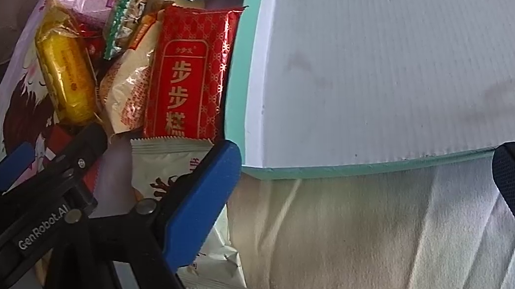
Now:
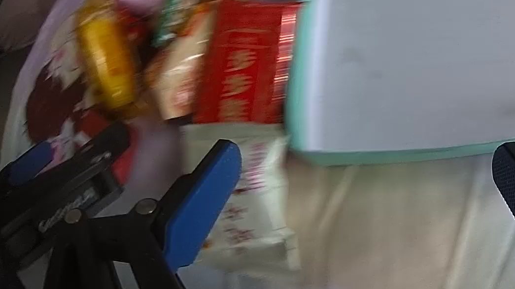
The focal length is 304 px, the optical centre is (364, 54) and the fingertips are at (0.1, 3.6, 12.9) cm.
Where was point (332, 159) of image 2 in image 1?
[275, 174]
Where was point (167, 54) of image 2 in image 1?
[117, 67]
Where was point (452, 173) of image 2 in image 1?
[404, 187]
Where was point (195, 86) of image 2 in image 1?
[140, 99]
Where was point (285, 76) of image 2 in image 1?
[222, 87]
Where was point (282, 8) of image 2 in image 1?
[222, 14]
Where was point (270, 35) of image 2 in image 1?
[209, 44]
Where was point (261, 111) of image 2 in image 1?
[204, 124]
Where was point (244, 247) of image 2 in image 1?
[196, 263]
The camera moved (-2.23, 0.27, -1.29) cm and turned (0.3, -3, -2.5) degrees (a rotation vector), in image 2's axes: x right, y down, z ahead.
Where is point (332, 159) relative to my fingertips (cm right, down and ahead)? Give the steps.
Same point in image 1: (275, 174)
Lens distortion: too large to triangulate
Depth by eye ≈ 13.7 cm
Right of the camera ≈ -1.5 cm
Down from the camera ≈ 5.0 cm
Offset = (right, down, depth) − fingertips = (-1.5, 5.0, 13.7) − (0.1, 3.6, 12.9) = (-1.6, 1.4, 0.8) cm
Between the fingers? maybe
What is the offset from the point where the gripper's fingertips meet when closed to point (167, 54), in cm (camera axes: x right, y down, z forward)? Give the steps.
Same point in image 1: (117, 67)
Lens distortion: too large to triangulate
Depth by eye ≈ 16.1 cm
Right of the camera ≈ -12.3 cm
Down from the camera ≈ 0.0 cm
Offset = (right, down, depth) − fingertips = (-12.3, 0.0, 16.1) − (0.1, 3.6, 12.9) = (-12.4, -3.6, 3.2) cm
Between the fingers? no
